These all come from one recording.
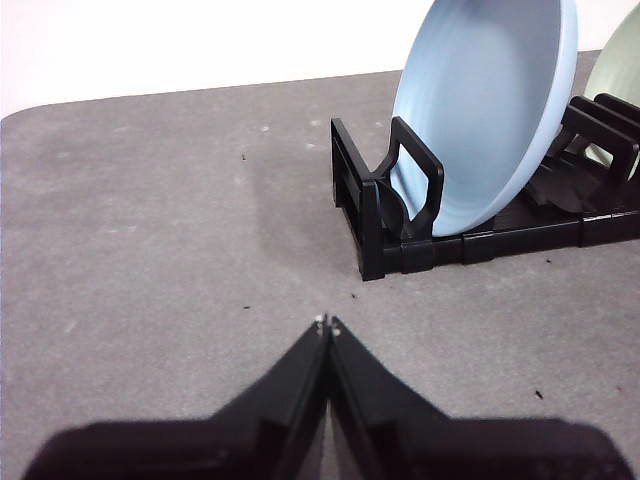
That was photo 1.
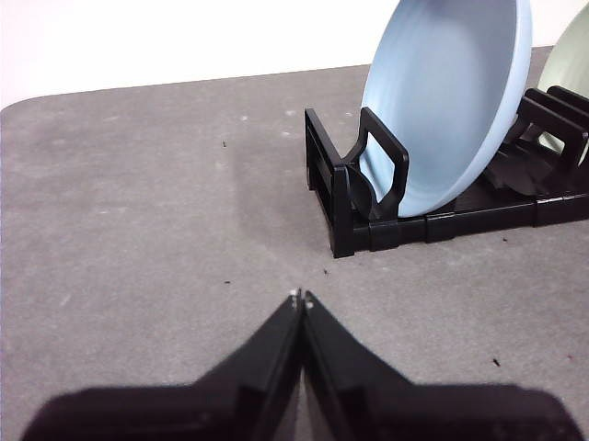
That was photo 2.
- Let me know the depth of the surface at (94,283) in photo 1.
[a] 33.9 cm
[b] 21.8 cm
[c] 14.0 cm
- [a]
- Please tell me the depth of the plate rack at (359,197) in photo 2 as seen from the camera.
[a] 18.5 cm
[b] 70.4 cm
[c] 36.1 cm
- [c]
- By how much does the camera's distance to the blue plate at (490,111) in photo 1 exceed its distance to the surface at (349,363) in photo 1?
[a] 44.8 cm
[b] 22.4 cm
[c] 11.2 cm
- [b]
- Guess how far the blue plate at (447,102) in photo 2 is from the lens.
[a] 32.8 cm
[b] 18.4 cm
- [a]
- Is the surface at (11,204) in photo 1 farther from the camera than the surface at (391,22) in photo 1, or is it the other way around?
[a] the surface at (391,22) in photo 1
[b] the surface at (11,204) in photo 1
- [a]
